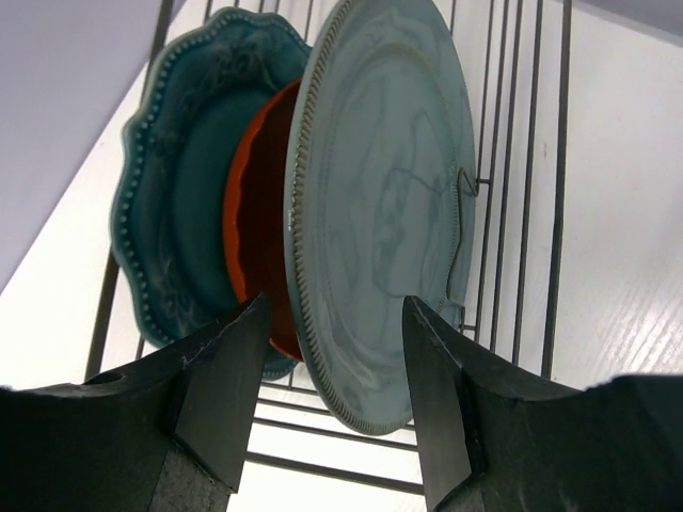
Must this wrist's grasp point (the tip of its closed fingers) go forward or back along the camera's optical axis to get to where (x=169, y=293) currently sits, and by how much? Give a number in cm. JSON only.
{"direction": "forward", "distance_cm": 3.3}

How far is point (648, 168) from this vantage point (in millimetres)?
321

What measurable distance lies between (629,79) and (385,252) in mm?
286

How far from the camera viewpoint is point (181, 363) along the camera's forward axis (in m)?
0.085

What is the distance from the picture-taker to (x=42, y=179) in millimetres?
362

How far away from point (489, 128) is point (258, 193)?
0.226m

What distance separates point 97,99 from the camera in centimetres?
36.9

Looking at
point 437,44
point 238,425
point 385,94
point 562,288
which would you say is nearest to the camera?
point 238,425

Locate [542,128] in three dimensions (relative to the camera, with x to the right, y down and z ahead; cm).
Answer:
(15.6, -10.1, 33.9)

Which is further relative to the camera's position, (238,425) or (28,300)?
(28,300)

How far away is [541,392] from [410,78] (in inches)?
7.27

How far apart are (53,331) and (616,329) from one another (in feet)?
1.528

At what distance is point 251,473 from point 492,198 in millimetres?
287

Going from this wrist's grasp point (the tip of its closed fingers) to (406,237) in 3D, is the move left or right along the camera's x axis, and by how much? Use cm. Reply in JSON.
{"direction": "right", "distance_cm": 3.4}

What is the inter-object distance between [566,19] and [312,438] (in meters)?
0.405

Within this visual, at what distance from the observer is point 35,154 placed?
34.6 centimetres

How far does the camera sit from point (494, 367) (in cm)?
8.4

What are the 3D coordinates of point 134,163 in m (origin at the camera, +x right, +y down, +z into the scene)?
(-0.083, -0.034, 0.159)

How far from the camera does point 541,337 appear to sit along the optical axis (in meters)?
0.312

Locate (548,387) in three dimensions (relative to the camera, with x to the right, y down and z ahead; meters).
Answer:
(0.033, 0.023, 0.070)

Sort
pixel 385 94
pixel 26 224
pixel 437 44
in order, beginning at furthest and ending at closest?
pixel 26 224
pixel 437 44
pixel 385 94

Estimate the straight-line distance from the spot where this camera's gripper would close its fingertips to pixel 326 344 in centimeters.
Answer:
1.6

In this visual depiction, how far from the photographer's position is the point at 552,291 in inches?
12.46

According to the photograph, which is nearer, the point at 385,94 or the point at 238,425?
the point at 238,425

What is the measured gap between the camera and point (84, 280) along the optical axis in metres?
0.374

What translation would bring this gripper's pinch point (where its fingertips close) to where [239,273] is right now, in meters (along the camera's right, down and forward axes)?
(-0.045, -0.010, 0.044)

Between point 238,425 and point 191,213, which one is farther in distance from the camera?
point 191,213
